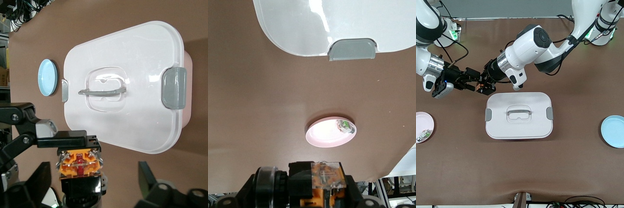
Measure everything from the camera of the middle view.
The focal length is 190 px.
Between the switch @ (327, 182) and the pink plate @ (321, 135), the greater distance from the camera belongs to the pink plate.
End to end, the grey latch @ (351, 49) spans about 66 mm.
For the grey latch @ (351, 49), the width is 27 mm.
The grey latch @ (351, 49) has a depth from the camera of 248 mm.
